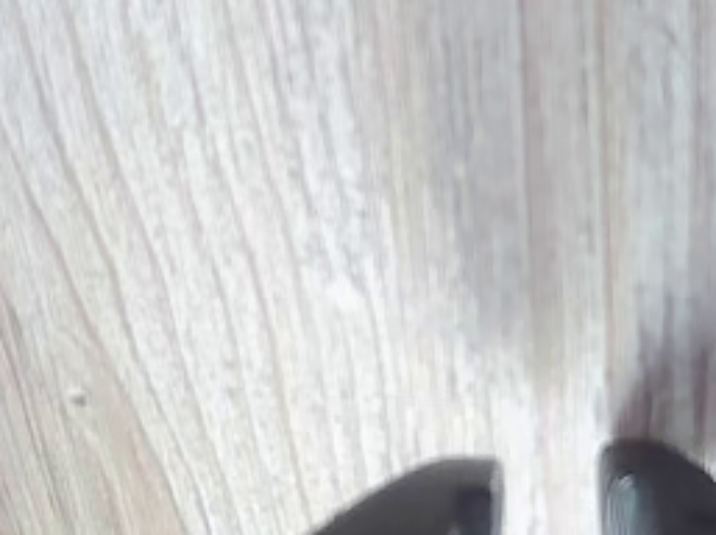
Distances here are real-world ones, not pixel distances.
Query: Find the distance between the spot at pixel (268, 480) and the spot at pixel (327, 452).
Result: 1.4 centimetres
Query: How far away from the viewer does the spot at pixel (40, 37) sit?
Result: 14.4 centimetres
Query: Compute the depth of the spot at pixel (37, 190) in camera coordinates.
Result: 15.9 centimetres
